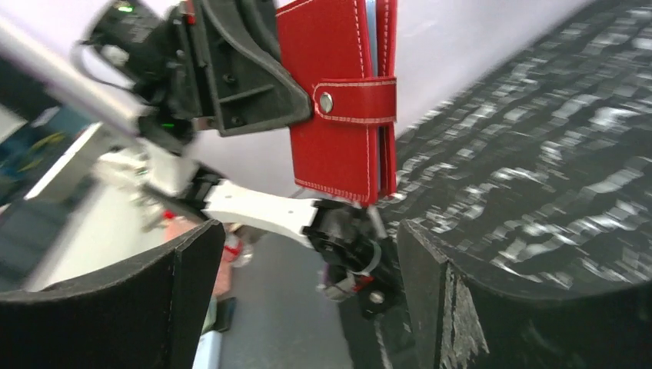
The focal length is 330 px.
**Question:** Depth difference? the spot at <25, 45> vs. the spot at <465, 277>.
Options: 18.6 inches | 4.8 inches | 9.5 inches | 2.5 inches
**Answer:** 18.6 inches

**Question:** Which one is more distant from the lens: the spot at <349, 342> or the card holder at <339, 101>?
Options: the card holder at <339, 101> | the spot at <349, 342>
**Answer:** the spot at <349, 342>

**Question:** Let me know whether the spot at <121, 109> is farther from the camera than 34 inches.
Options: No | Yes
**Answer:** No

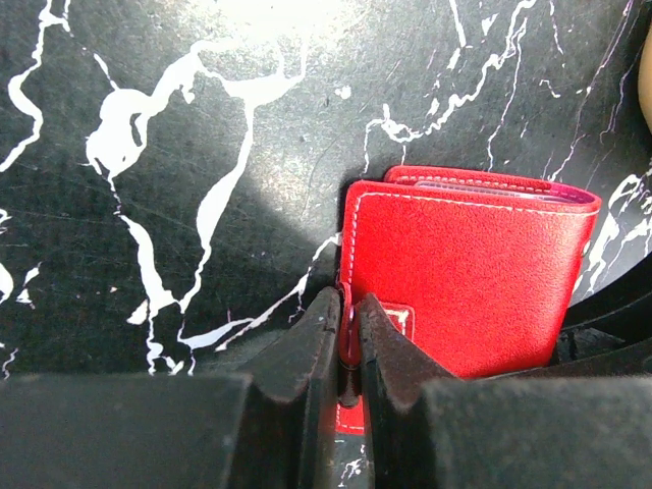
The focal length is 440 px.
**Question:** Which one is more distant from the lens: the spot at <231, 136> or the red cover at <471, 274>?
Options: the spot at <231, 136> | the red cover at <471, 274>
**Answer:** the red cover at <471, 274>

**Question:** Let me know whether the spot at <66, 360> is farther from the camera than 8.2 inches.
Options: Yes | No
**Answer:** No

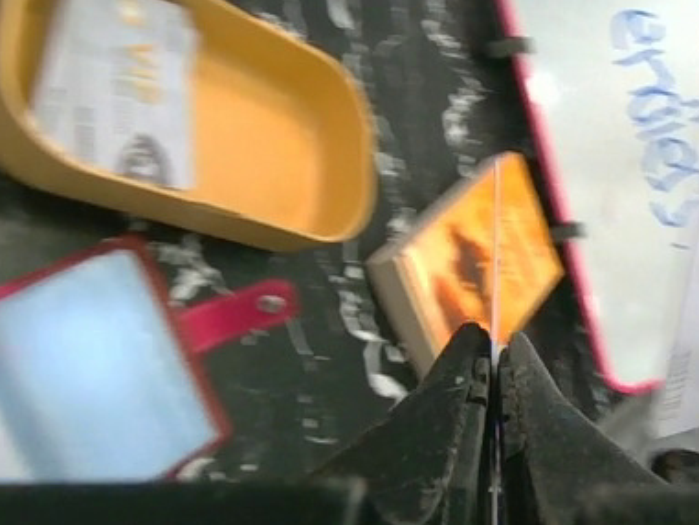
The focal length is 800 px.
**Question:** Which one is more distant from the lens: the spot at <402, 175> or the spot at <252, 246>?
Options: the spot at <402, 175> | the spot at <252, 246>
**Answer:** the spot at <402, 175>

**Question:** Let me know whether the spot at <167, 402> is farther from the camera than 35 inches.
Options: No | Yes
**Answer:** No

